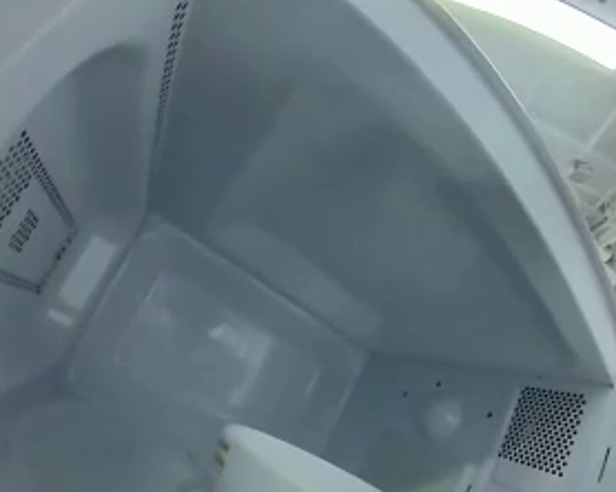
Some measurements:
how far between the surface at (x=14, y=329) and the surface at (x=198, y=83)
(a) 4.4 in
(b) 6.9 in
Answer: (b) 6.9 in
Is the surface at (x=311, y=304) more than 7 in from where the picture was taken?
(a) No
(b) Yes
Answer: (b) Yes
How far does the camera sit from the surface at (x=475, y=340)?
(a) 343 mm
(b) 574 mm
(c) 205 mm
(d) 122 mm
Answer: (c) 205 mm
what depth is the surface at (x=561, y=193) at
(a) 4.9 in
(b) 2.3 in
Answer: (a) 4.9 in
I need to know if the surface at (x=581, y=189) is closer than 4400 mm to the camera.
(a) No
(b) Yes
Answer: (b) Yes
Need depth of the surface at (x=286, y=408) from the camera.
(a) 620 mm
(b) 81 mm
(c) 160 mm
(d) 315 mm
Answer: (d) 315 mm
